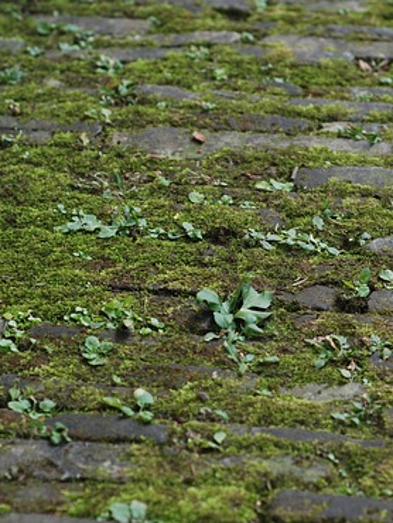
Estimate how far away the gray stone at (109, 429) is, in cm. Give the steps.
Opposite edges: (50, 421), (164, 427)
True size: about 25.8 cm
Size in pixels = sqrt((164 - 50)^2 + (427 - 421)^2) = 114 px
Focal length: about 970 px
Distance = focal length * true size / size in pixels = 970 * 25.8 / 114 = 219.5 cm
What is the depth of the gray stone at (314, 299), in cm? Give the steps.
Opposite edges: (292, 296), (337, 296)
True size: about 11.8 cm
Size in pixels = 337 - 292 = 45 px
Distance = focal length * true size / size in pixels = 970 * 11.8 / 45 = 254.4 cm
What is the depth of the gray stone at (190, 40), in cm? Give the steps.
Opposite edges: (152, 40), (241, 36)
True size: about 35.2 cm
Size in pixels = sqrt((241 - 152)^2 + (40 - 36)^2) = 89 px
Distance = focal length * true size / size in pixels = 970 * 35.2 / 89 = 383.6 cm
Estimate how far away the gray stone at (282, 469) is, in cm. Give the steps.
Opposite edges: (225, 456), (330, 475)
True size: about 23.0 cm
Size in pixels = sqrt((330 - 225)^2 + (475 - 456)^2) = 107 px
Distance = focal length * true size / size in pixels = 970 * 23.0 / 107 = 208.5 cm
